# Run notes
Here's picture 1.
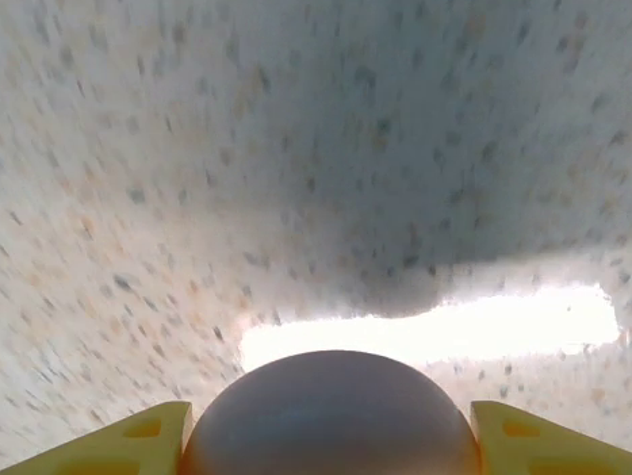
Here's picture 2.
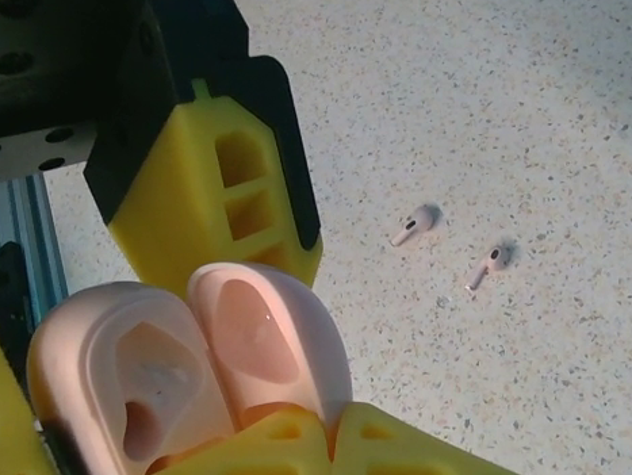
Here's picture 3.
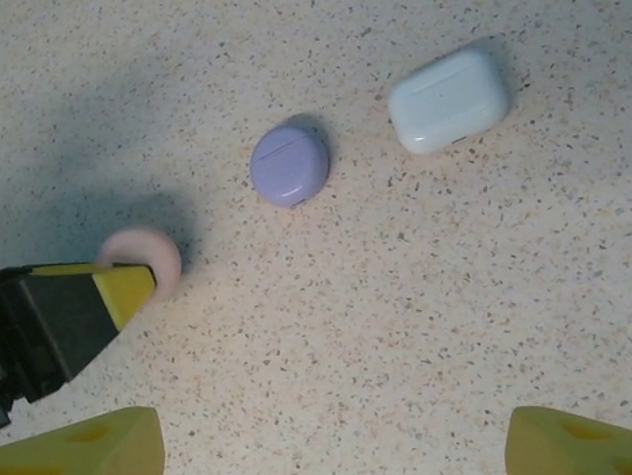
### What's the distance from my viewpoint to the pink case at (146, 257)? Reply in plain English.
The camera is 319 millimetres from the pink case at (146, 257).

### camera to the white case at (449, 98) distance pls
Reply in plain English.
Estimated at 269 millimetres.

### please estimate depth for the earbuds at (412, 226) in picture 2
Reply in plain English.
I'd say 347 millimetres.

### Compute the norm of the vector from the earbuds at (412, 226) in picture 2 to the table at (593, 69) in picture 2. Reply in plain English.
It's about 155 millimetres.

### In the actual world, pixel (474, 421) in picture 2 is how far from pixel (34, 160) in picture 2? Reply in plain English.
I'd say 263 millimetres.

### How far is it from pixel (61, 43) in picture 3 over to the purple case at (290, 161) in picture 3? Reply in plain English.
Just about 277 millimetres.

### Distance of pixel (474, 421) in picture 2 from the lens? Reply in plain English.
297 millimetres, roughly.

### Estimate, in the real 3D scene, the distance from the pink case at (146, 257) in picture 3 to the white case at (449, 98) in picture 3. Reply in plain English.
My estimate is 195 millimetres.

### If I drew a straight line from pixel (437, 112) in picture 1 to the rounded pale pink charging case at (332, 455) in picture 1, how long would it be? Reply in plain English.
My estimate is 70 millimetres.

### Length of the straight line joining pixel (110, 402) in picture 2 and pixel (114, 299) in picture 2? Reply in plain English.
roughly 15 millimetres

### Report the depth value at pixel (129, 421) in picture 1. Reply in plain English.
I'd say 83 millimetres.

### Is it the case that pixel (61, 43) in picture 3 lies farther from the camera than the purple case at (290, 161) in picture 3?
yes

